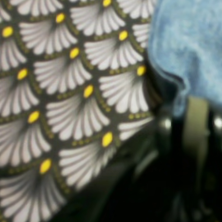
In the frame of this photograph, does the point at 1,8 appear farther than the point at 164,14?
Yes

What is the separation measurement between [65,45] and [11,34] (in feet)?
0.11

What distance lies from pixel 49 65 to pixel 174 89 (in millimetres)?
69

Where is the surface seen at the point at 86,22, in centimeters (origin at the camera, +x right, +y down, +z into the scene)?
(-1.2, -5.0, 16.1)

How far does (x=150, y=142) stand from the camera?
0.295 feet

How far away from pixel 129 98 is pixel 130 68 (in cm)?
1.8

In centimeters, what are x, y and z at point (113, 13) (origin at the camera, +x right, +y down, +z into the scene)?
(0.3, -5.5, 15.9)

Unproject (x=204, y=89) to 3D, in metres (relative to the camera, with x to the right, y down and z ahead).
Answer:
(0.044, -0.011, 0.118)

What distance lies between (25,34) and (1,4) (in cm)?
3.1

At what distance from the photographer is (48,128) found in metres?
0.13

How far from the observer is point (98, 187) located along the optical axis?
72 mm

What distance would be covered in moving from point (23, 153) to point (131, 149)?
0.205 ft

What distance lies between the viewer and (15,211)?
119 millimetres

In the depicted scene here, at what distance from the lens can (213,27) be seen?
0.14m

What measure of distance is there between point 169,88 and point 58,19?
8.1cm

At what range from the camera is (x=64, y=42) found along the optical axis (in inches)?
6.18

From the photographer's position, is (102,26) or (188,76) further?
(102,26)

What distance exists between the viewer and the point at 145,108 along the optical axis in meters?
0.13

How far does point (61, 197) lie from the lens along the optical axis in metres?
0.12

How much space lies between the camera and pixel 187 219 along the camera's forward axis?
0.10 metres
